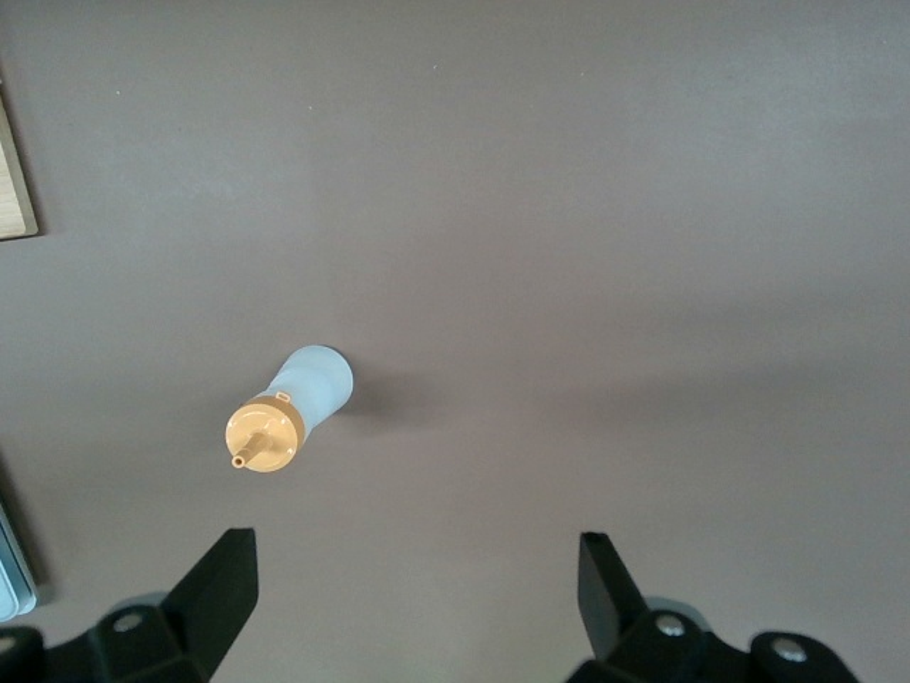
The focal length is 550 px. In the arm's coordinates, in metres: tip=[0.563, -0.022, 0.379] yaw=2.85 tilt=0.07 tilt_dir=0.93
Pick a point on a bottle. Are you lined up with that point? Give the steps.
Bottle: at (270, 427)
Spot straight below the gripper: (453, 332)
Error right in the picture ≈ -0.128 m
Error up in the picture ≈ -0.040 m
Picture right, in the arm's axes = (cos(yaw), sin(yaw)) = (cos(2.85), sin(2.85)) = (-0.958, 0.287)
Picture up, in the arm's axes = (-sin(yaw), cos(yaw)) = (-0.287, -0.958)
Move = error right * picture right + error up * picture up = -0.128 * (-0.958, 0.287) + (-0.040) * (-0.287, -0.958) = (0.134, 0.002) m
Goal = tip + move = (0.563, -0.022) + (0.134, 0.002) = (0.697, -0.020) m
Length of the move = sqrt(0.134^2 + 0.002^2) = 0.134 m
Lined up (within 0.02 m)? 0.134 >= 0.02, so no
